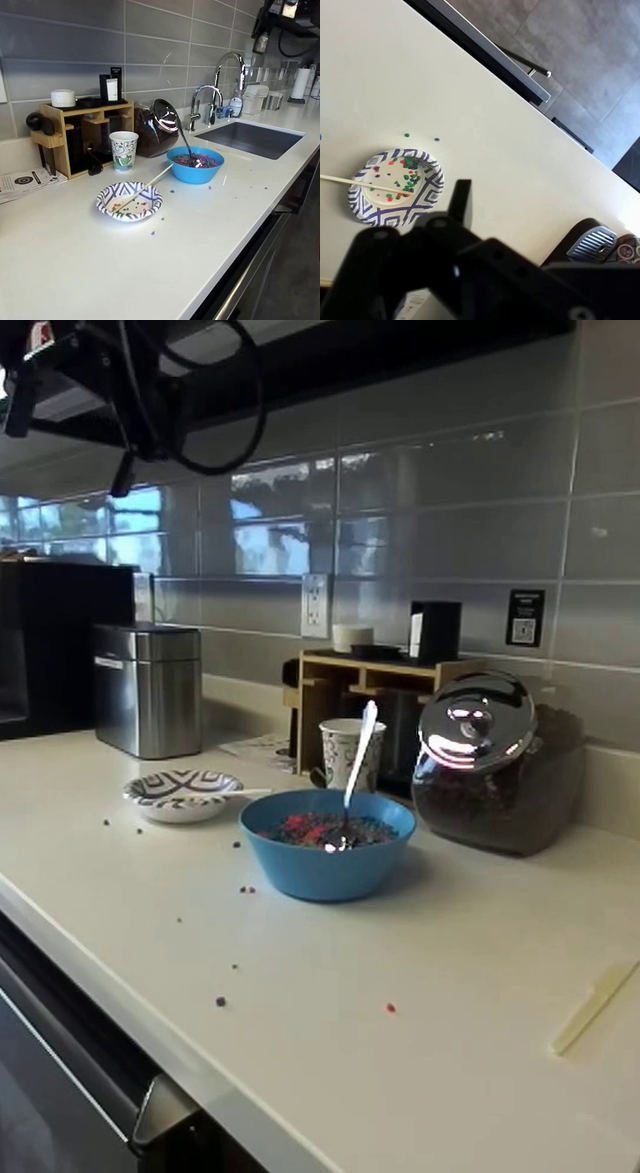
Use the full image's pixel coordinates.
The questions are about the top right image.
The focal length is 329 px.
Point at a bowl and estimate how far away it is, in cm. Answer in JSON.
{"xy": [428, 191], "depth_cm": 56.6}
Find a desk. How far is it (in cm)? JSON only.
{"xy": [500, 146], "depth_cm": 61.9}
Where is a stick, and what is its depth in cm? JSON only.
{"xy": [330, 178], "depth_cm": 47.8}
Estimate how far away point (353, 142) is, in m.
0.478
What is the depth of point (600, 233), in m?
0.910
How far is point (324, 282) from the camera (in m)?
0.581
